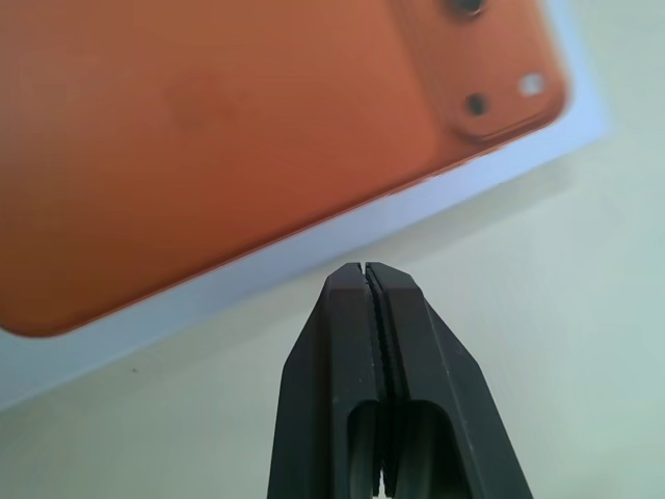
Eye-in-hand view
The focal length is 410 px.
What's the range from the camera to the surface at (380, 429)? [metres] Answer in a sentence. From the lens, the surface at (380, 429) is about 0.061 m away.
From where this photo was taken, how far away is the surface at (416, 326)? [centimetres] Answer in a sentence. The camera is separated from the surface at (416, 326) by 6.9 cm.
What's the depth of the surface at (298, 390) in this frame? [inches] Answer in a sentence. The camera is separated from the surface at (298, 390) by 2.5 in.
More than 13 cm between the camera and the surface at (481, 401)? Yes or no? no
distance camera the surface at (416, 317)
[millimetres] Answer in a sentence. Measured from the camera, the surface at (416, 317) is 71 mm away.
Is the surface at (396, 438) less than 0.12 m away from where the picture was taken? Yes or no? yes
